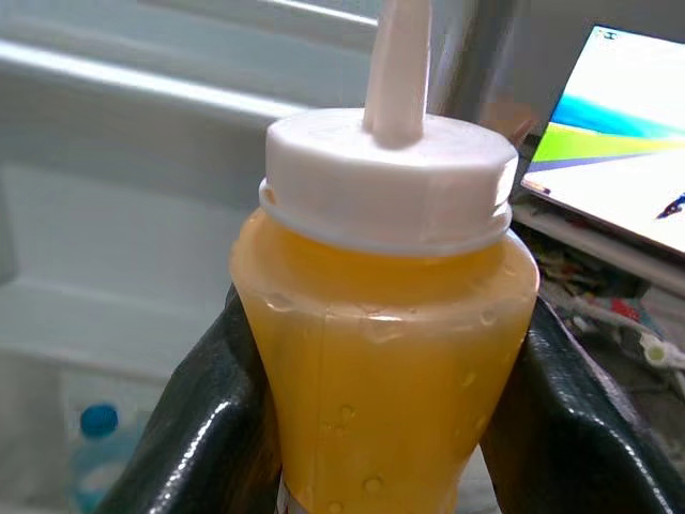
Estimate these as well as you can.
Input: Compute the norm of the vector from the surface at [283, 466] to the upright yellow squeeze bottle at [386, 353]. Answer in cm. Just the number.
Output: 3.0
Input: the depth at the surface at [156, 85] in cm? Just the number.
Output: 21.5
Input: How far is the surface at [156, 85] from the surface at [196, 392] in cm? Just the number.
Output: 20.1
